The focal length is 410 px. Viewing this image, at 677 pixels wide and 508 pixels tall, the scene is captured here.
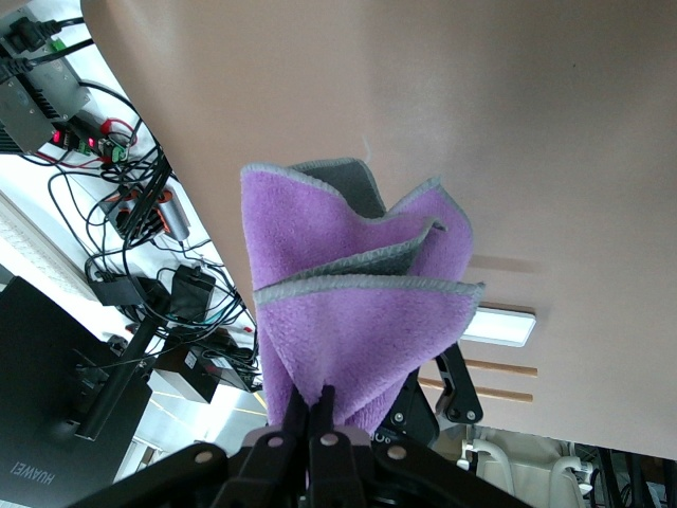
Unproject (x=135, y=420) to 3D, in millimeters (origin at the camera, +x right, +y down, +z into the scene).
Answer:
(-530, 426, 1048)

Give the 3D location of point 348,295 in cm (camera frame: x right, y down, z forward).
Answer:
(0.3, 1.5, 14.9)

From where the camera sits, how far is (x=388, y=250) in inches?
6.18

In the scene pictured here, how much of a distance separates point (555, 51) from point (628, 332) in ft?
1.719

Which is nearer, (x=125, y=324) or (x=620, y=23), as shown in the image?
(x=620, y=23)

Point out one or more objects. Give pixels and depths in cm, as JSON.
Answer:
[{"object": "towel", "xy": [360, 319], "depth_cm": 15.1}]

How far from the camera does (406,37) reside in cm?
39.4

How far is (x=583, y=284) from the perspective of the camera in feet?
2.007

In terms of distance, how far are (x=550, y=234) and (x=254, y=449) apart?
53.9 cm

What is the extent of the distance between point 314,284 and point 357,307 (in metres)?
0.018

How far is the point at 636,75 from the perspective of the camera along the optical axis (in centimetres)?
37.6

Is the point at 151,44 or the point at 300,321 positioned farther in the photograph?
the point at 151,44

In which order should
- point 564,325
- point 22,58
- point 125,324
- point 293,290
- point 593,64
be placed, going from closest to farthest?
point 293,290 → point 593,64 → point 22,58 → point 564,325 → point 125,324

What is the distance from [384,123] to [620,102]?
236mm

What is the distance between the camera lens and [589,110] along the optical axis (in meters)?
0.410

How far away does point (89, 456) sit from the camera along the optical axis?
0.876m

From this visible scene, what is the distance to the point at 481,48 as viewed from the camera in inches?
15.21

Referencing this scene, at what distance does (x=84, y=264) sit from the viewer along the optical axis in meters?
0.930
